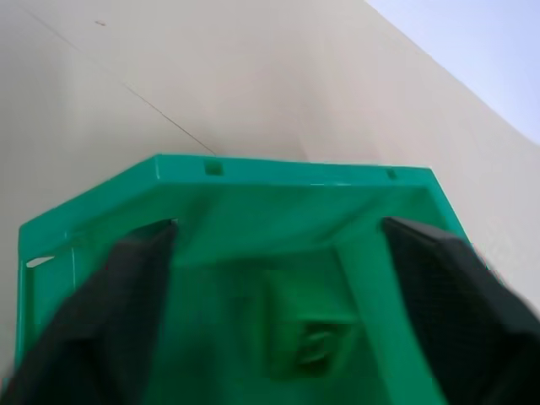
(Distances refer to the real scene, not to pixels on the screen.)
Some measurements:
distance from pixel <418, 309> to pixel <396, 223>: 2.4 centimetres.
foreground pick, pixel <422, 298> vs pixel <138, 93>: Pixel <422, 298>.
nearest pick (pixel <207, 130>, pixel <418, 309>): Pixel <418, 309>.
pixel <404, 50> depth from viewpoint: 40.2 centimetres.
